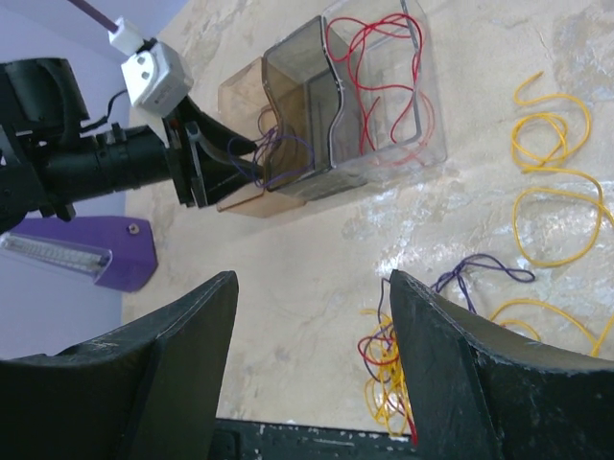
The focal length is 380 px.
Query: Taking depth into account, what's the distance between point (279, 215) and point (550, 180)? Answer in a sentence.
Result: The distance is about 27.6 centimeters.
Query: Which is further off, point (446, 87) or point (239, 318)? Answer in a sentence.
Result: I think point (239, 318).
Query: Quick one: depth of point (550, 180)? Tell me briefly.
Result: 26.9 centimeters, roughly.
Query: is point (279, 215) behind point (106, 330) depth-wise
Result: No.
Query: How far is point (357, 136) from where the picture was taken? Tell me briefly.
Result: Maybe 36.2 centimeters.
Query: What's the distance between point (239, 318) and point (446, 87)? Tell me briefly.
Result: About 34.2 centimeters.
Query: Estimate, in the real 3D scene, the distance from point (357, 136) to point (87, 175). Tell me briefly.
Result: Roughly 24.7 centimeters in a straight line.
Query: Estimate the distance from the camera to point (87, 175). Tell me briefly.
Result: Approximately 33.0 centimeters.
